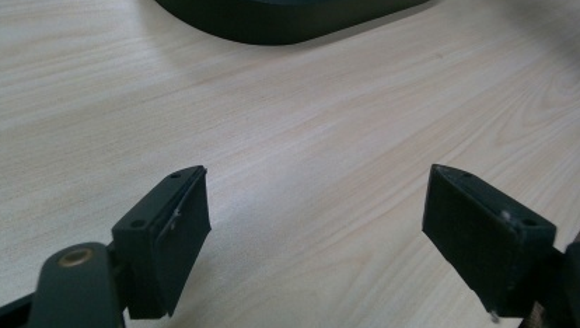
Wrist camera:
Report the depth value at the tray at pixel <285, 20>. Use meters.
0.176 m
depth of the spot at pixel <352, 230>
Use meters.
0.149 m
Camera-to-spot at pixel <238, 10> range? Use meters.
0.165 m
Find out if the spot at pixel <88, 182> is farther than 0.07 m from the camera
yes
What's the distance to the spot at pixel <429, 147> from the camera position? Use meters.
0.190 m
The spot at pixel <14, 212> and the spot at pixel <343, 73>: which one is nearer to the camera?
the spot at pixel <14, 212>
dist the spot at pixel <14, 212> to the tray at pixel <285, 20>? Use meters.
0.156 m
